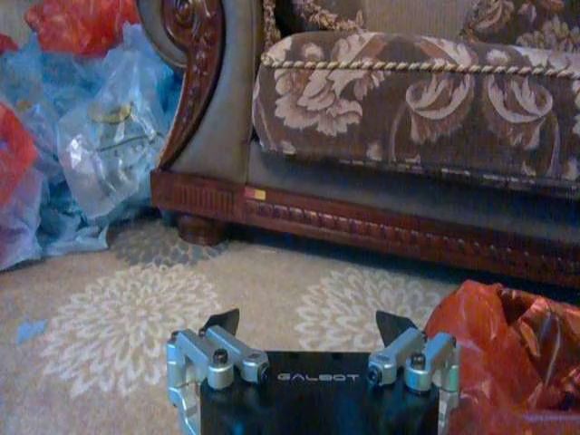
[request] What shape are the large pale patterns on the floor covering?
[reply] Round, like blooming flowers
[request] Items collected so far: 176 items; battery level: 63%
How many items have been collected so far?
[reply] So far, 176 items have been collected.
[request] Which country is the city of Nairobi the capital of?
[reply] Nairobi is the capital of Kenya.
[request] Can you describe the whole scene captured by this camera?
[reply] A robot gripper points toward an ornate sofa with carved dark wood trim and floral upholstery. The floor has a beige covering with large pale flower patterns. Blue, clear and red plastic bags are heaped on the left, and another red bag lies at the lower right.
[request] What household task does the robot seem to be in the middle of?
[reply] Picking up plastic bags
[request] Is the camera closer to pixel column 484, row 330 than to pixel column 184, row 250? Reply YES or NO.
[reply] YES
[request] Does the gap between the lens and the garbage bag at column 512, row 354 exceed 20 inches? Reply YES or NO.
[reply] NO
[request] which is nearer, pixel column 345, row 116 or pixel column 81, row 123
[reply] pixel column 345, row 116
